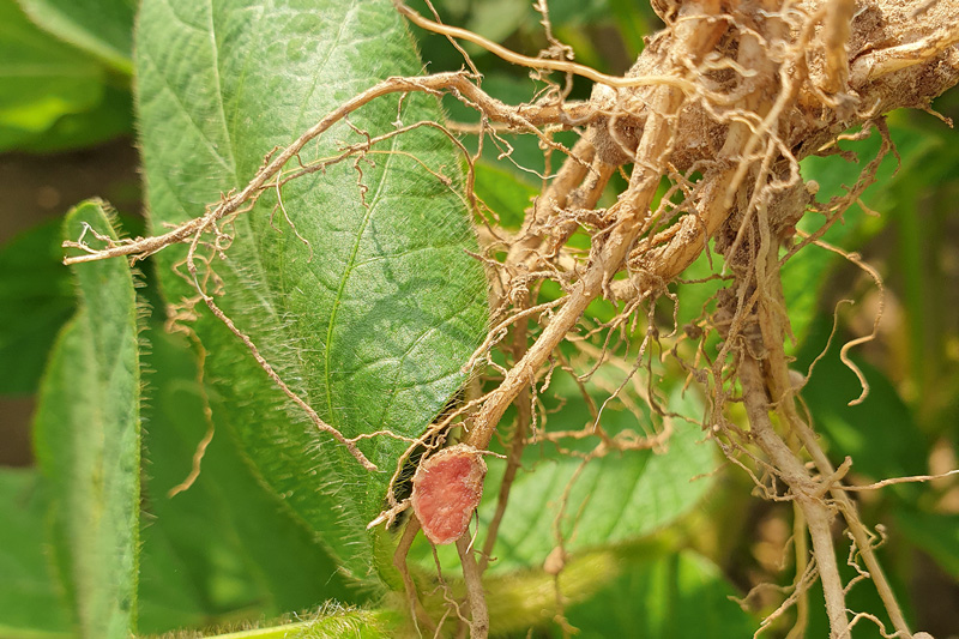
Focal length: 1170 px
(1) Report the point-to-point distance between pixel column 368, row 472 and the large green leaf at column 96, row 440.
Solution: Estimated: 3.0 cm.
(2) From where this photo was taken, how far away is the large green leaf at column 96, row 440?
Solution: Maybe 9.3 cm.
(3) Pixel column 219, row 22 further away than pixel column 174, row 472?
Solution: No
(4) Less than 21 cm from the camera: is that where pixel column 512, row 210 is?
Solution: Yes
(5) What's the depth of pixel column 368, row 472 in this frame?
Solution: 7.4 cm.
